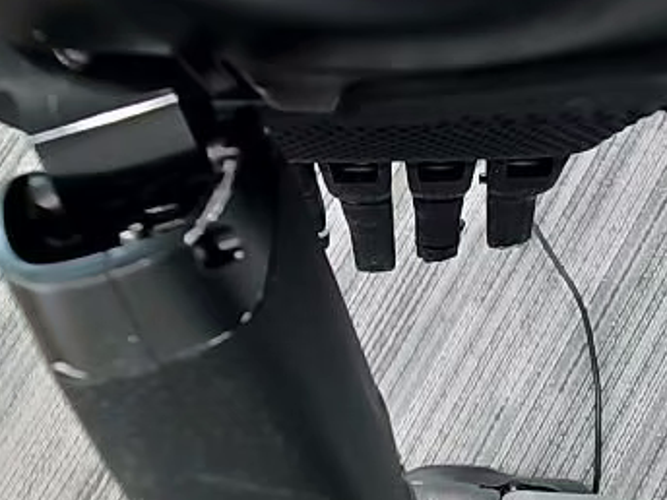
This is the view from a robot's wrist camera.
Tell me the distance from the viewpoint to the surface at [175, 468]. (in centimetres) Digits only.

7.3

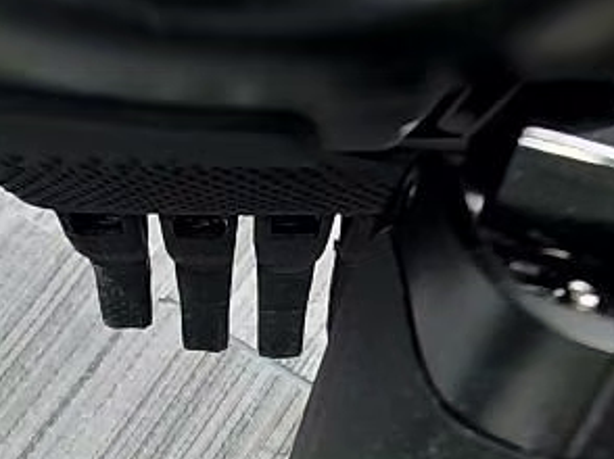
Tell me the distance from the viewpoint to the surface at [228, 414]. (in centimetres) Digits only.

55.9

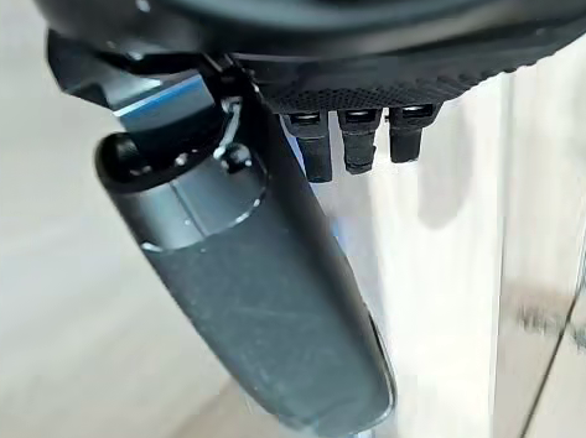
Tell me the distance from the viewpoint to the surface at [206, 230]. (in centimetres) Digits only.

6.2

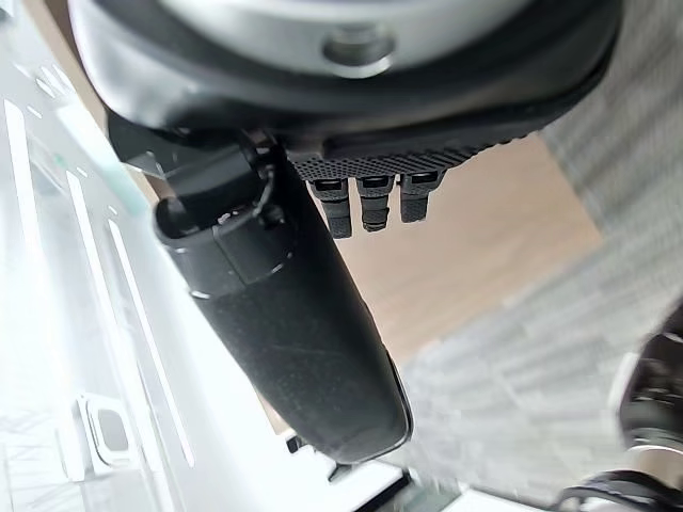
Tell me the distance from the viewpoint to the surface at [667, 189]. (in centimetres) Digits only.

55.7

